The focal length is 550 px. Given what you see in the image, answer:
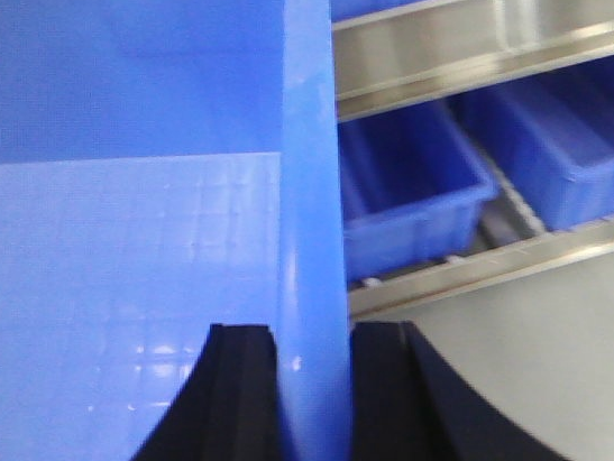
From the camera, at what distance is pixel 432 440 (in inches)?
3.12

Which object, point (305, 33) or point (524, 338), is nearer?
point (305, 33)

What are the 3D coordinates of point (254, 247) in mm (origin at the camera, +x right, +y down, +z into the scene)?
(-30, 10, 311)

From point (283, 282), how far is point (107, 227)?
0.213 metres

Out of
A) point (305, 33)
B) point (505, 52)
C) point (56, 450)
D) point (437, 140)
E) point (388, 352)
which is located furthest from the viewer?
point (437, 140)

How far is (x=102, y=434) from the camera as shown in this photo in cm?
27.5

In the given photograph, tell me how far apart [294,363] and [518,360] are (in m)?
1.019

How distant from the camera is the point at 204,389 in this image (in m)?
0.089

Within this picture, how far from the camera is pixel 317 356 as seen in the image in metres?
0.103

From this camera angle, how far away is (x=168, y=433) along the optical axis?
3.12 inches

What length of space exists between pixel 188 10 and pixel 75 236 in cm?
13.2

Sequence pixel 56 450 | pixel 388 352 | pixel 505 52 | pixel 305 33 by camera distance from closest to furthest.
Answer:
pixel 388 352, pixel 305 33, pixel 56 450, pixel 505 52

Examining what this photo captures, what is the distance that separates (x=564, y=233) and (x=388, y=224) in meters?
0.375

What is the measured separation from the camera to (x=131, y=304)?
279mm

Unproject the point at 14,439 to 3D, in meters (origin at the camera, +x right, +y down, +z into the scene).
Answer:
(-0.146, 0.104, 0.281)

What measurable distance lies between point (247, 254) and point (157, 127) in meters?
0.086

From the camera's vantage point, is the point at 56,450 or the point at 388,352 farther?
the point at 56,450

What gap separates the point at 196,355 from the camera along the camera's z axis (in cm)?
30.8

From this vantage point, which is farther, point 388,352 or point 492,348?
point 492,348

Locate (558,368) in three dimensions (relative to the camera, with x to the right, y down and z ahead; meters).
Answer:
(0.447, 0.246, 1.005)

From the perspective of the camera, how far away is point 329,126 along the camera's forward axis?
136mm

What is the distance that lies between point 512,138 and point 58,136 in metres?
0.804

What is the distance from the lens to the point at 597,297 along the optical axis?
41.71 inches
